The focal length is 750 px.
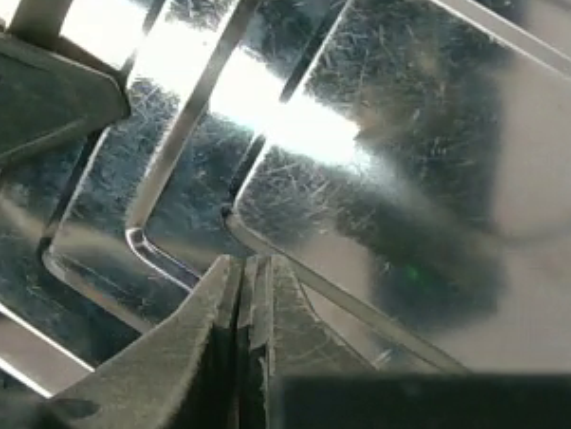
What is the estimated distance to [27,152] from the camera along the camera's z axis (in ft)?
0.700

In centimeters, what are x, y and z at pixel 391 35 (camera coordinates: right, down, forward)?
(2.8, -4.8, 19.6)

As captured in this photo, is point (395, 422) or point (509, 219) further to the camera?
point (509, 219)

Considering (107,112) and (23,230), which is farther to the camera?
(23,230)

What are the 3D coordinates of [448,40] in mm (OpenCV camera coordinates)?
(43, -45, 193)

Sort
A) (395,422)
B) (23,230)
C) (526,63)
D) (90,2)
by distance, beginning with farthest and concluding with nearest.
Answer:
(23,230), (90,2), (526,63), (395,422)

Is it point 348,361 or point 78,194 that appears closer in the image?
point 348,361

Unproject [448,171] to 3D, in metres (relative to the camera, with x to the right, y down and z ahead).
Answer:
(0.044, -0.012, 0.203)

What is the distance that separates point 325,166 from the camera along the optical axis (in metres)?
0.210

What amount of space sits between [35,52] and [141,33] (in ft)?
0.097

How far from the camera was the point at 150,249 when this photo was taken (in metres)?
0.228

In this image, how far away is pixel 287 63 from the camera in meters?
0.205

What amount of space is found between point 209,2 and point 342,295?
0.091m

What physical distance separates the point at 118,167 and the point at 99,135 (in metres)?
0.011

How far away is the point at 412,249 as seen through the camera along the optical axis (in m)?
0.211

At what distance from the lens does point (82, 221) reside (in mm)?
230

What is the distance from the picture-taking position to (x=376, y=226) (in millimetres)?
211

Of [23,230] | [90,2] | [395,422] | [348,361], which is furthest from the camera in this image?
[23,230]

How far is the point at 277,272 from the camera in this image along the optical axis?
13.2 centimetres

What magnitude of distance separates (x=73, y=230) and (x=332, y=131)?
87mm

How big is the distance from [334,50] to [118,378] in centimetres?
13.5

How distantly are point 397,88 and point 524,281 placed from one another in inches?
2.52

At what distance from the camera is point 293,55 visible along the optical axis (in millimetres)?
204
